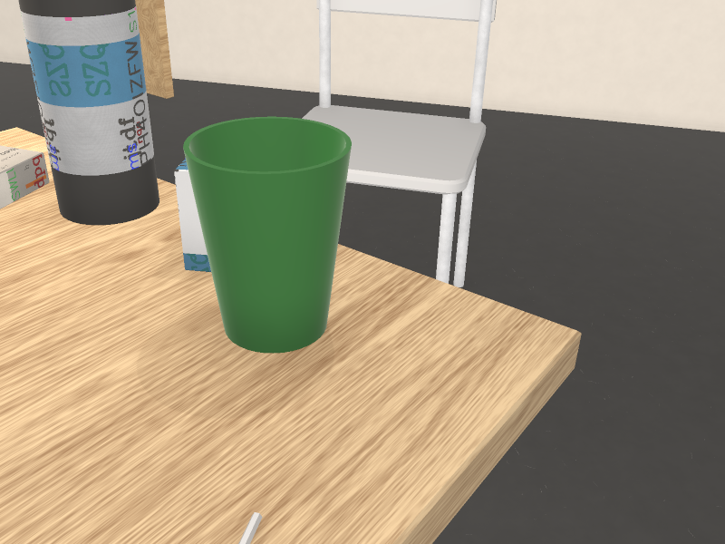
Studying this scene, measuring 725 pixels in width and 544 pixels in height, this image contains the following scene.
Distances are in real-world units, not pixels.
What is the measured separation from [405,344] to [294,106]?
309.9 centimetres

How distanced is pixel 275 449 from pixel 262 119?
187 millimetres

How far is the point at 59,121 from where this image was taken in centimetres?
52.0

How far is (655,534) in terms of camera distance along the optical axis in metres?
1.294

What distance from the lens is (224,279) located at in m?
0.401

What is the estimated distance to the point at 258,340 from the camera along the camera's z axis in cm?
41.6

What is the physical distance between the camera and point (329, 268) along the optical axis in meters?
0.411

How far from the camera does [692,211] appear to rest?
2487 mm

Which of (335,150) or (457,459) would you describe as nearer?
(457,459)

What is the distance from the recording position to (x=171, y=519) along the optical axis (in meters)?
0.315

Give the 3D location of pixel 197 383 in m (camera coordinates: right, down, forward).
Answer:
(-0.088, 0.059, 0.396)

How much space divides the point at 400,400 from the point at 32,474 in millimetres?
178

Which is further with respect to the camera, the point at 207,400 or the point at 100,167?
the point at 100,167

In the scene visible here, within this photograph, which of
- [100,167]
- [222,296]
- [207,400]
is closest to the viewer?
[207,400]

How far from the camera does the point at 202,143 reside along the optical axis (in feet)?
1.330

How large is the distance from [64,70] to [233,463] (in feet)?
1.008

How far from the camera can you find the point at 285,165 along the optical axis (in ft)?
1.434

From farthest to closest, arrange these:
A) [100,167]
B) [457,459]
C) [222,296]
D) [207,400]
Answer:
[100,167] → [222,296] → [207,400] → [457,459]

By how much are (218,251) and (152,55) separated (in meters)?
3.285

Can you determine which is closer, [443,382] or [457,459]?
[457,459]

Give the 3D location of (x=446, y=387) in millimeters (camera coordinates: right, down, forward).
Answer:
(45, 62, 397)

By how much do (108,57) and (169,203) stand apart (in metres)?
0.129

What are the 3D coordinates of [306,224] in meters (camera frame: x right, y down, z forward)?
(-0.028, -0.024, 0.377)
